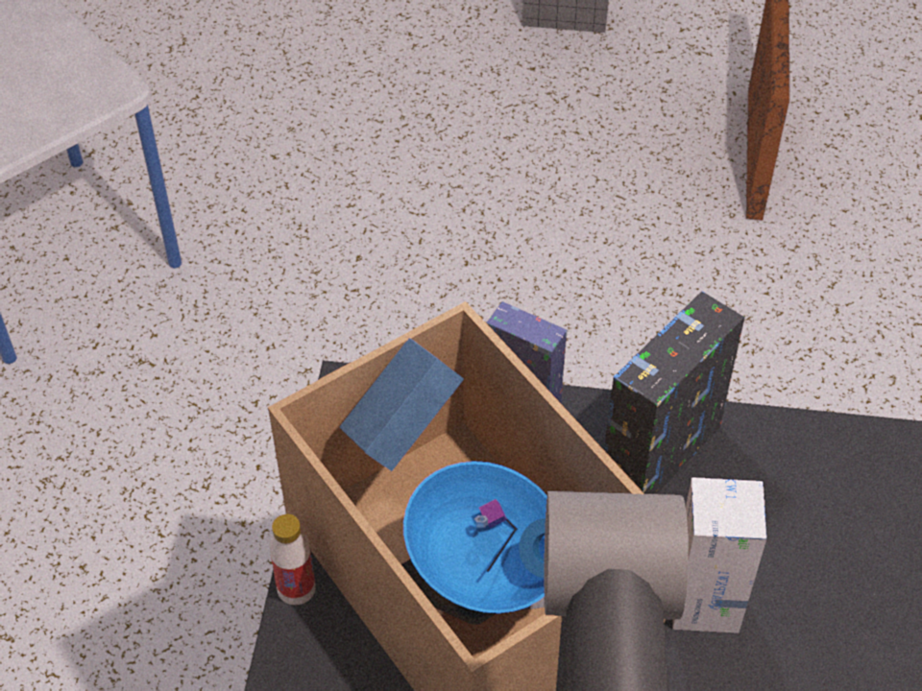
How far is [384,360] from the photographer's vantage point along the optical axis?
1.688m

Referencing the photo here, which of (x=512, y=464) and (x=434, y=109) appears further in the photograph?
(x=434, y=109)

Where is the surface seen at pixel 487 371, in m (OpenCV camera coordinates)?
(0.030, 0.030, 1.742)

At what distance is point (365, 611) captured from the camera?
5.530 feet

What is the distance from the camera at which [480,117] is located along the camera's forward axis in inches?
131.82

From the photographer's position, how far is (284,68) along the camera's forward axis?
3.451 m

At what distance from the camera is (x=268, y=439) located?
9.205 feet

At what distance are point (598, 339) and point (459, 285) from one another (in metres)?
0.305

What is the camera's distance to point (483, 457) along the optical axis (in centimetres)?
185.2

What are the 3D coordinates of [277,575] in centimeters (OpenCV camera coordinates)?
(-20.5, 25.6, 169.0)

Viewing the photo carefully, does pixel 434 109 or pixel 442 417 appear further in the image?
pixel 434 109

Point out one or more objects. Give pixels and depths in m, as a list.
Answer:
- box (721, 552): 1.574 m
- cube (493, 512): 1.643 m

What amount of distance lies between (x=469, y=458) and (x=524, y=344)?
0.188m

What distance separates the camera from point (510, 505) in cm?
167.3

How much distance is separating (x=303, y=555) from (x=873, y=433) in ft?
2.385

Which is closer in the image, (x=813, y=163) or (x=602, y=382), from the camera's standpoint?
(x=602, y=382)

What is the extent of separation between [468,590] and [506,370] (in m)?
0.249

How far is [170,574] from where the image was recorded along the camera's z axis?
8.617 ft
